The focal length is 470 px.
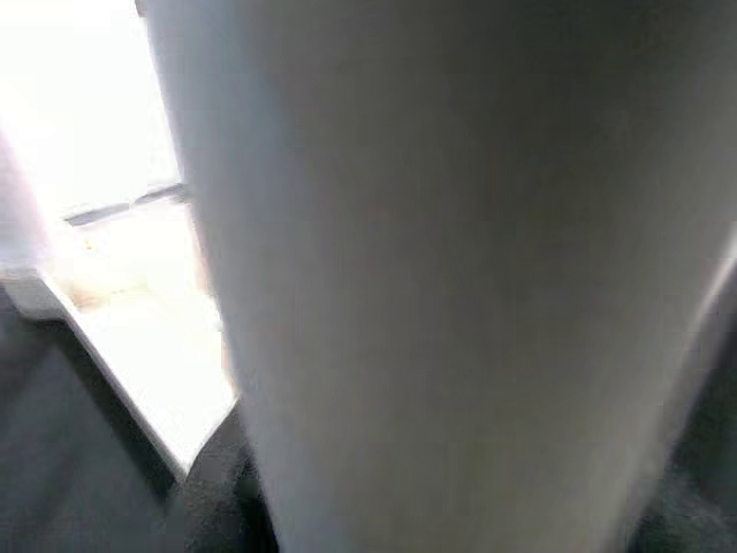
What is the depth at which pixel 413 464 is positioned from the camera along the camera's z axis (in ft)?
0.185

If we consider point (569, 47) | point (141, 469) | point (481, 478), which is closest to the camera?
point (569, 47)

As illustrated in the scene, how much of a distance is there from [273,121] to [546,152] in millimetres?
24

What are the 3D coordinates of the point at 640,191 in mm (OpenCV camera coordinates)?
(24, -7, 41)

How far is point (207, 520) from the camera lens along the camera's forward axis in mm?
59

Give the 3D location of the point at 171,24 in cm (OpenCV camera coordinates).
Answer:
(-1.9, -2.4, 4.5)

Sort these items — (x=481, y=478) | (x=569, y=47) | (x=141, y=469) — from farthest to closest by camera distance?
(x=141, y=469) → (x=481, y=478) → (x=569, y=47)

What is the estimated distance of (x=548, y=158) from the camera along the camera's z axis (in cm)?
3.9

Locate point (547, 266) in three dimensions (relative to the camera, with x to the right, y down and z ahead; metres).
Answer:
(0.017, 0.000, 0.043)

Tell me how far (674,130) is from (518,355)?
0.080ft

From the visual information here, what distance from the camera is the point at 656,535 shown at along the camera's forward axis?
0.062m

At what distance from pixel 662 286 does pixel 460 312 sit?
2.1 centimetres

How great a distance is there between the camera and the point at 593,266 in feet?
0.142

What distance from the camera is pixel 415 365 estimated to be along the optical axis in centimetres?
4.9

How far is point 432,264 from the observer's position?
44 mm

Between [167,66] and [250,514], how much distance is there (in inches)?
2.24

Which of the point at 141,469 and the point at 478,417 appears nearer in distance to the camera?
the point at 478,417

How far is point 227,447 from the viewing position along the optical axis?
2.67 inches

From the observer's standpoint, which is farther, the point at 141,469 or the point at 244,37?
the point at 141,469

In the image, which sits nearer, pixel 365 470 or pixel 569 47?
pixel 569 47

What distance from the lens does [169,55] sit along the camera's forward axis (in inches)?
1.85

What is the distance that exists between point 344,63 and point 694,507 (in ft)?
0.232
